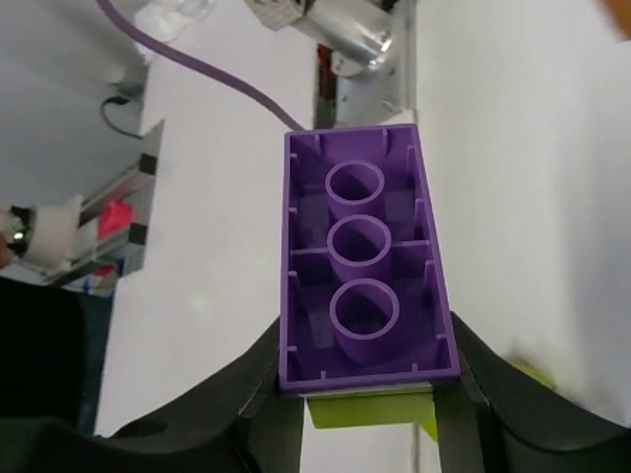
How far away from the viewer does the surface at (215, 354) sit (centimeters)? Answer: approx. 59.9 centimeters
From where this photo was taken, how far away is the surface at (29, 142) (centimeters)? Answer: approx. 151.4 centimeters
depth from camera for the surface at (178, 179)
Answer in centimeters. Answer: approx. 79.0 centimeters
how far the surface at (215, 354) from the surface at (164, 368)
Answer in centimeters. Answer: approx. 12.7 centimeters
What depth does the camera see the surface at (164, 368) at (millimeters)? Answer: approx. 693 millimeters
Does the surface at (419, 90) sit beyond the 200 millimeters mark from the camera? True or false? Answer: true
